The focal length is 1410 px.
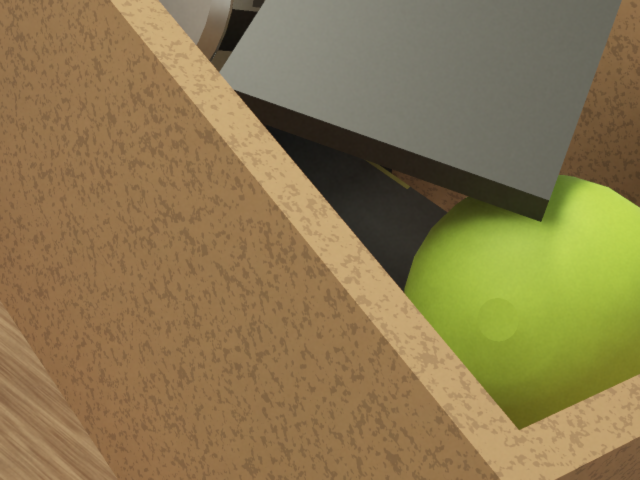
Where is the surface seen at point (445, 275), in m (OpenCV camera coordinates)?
(0.034, 0.010, 0.381)

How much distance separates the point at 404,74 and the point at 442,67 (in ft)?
0.04

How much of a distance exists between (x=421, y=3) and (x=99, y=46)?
11.2 cm

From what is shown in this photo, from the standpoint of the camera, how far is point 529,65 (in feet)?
1.31

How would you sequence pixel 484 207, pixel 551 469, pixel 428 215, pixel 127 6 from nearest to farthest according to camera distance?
pixel 551 469, pixel 127 6, pixel 484 207, pixel 428 215

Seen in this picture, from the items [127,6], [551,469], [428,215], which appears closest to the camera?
[551,469]

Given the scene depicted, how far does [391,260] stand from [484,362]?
83mm

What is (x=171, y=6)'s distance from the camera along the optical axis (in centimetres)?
42.8

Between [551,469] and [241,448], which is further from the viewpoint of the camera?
[241,448]

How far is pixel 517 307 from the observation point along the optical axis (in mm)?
368

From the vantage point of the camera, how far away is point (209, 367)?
33.7cm

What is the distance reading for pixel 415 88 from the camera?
389mm

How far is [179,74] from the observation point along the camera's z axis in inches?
12.65

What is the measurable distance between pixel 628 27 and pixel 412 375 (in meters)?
0.21

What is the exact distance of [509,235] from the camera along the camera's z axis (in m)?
0.37

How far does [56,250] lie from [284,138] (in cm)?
11.6

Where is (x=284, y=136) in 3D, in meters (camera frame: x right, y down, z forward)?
(-0.012, -0.035, 0.475)

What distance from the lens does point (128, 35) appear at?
1.083ft

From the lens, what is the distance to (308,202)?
0.30 metres

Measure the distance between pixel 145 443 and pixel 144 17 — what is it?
11.2 cm

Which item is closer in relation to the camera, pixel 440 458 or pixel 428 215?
pixel 440 458

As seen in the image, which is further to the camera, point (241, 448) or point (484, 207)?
point (484, 207)

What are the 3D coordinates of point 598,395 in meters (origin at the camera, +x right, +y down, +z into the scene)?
(0.058, 0.032, 0.293)
